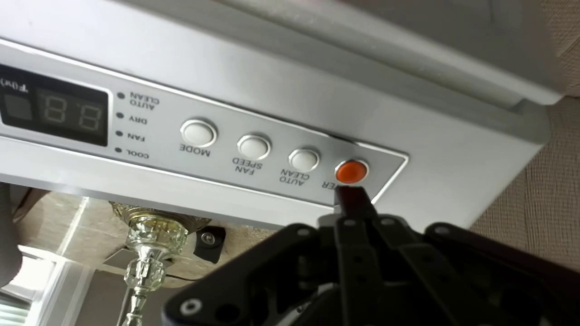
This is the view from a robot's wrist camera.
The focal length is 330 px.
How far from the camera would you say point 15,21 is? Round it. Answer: I'd say 11 cm.
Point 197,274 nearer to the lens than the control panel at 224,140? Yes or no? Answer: no
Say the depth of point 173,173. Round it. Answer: 16 cm, roughly.
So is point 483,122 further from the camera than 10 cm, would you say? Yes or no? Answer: yes
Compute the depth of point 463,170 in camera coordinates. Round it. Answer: 18 cm from the camera.
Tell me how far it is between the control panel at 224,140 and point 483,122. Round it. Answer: Just about 12 cm.
